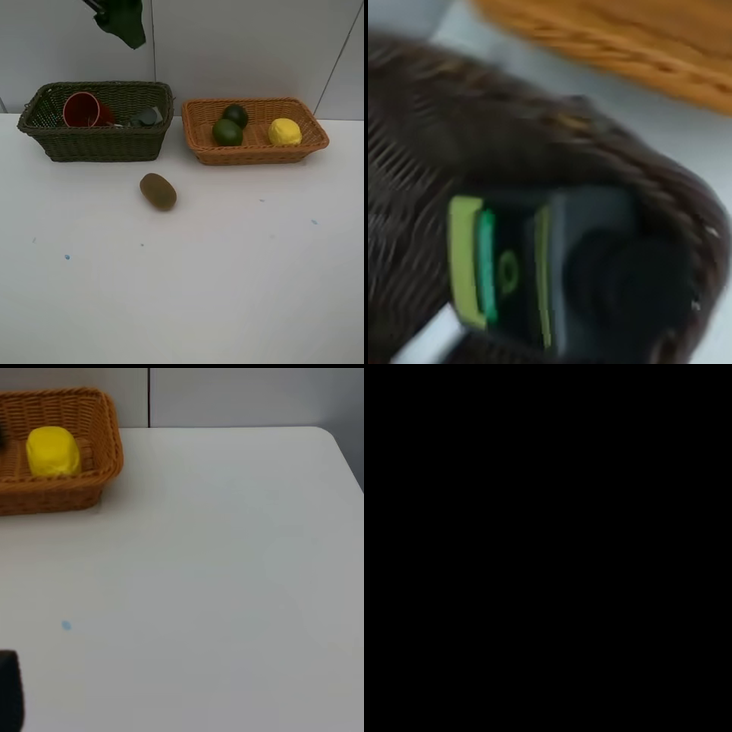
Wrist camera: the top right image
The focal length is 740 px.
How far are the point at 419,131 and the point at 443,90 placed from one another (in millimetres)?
56

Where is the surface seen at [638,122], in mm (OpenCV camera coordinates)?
(43, -30, 371)

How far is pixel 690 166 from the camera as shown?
1.189 ft

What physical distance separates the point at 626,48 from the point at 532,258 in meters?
0.095

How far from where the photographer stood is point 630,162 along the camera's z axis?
0.264 m

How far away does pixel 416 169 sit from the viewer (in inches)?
15.91

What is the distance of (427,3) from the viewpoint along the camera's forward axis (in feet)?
1.296

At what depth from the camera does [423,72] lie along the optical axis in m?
0.314

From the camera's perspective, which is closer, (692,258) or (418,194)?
(692,258)

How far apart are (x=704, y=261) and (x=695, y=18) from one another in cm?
15.3

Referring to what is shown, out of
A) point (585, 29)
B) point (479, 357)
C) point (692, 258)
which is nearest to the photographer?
point (692, 258)

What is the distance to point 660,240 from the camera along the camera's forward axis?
10.46 inches

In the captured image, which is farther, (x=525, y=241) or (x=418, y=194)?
(x=418, y=194)

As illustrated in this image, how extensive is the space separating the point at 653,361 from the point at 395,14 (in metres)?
0.223

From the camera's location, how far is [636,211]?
0.283m

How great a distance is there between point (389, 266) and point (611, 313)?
17.6cm

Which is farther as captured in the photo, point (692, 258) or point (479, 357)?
point (479, 357)

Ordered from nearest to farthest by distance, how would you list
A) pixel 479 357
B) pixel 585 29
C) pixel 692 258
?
1. pixel 692 258
2. pixel 585 29
3. pixel 479 357

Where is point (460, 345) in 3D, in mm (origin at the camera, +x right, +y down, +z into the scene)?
(-47, 84, 383)

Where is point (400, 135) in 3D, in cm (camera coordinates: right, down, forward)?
(-7.8, -2.4, 38.0)

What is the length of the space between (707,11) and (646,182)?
138 mm

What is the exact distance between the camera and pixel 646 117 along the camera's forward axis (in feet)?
1.212

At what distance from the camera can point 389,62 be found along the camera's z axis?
319mm
